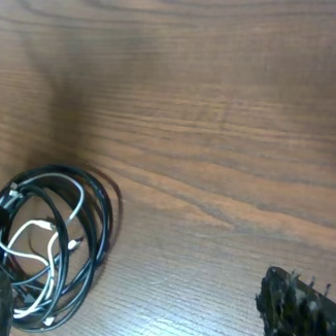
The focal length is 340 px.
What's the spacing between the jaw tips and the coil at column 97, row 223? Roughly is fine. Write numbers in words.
Ten inches.
